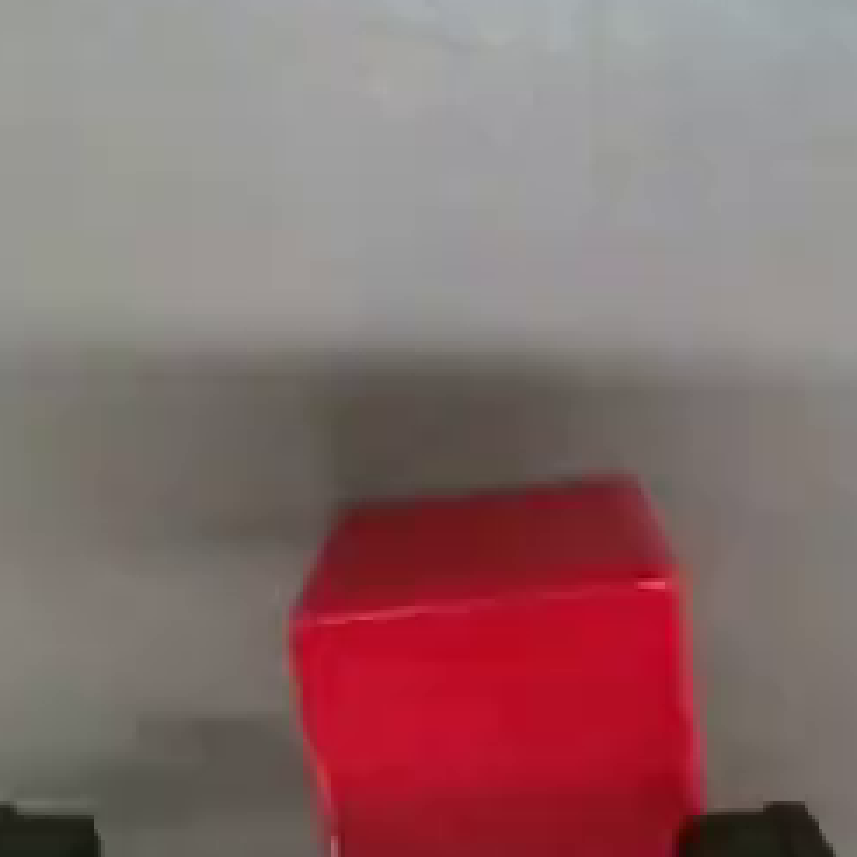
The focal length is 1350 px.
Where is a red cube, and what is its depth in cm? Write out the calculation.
Position in the image: (489, 642)
Opposite edges: (309, 738), (690, 697)
Size in the image = sqrt((690 - 309)**2 + (738 - 697)**2) = 383 px
Real size ~ 4.5 cm
Depth = focal length * real size / size in the image = 1350 * 4.5 / 383 = 15.9 cm
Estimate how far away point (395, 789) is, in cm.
16.1
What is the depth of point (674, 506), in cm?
20.8
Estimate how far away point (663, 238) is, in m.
0.20
